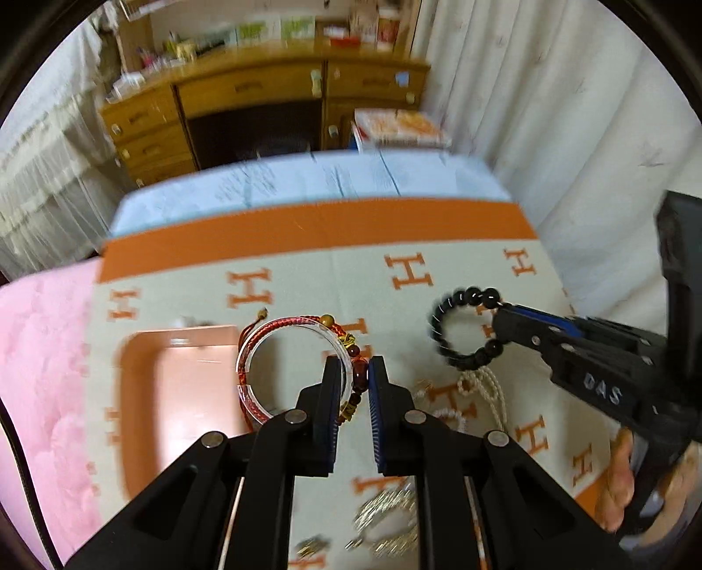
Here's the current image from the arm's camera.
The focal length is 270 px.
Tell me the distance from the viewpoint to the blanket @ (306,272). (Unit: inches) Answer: 11.3 inches.
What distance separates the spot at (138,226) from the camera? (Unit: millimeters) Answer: 302 millimeters.
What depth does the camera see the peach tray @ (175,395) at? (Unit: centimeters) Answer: 21.2 centimeters.
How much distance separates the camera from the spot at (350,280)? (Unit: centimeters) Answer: 28.7 centimeters.
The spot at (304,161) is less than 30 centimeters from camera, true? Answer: No.
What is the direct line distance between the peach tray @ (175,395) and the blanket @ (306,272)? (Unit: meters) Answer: 0.191 meters.
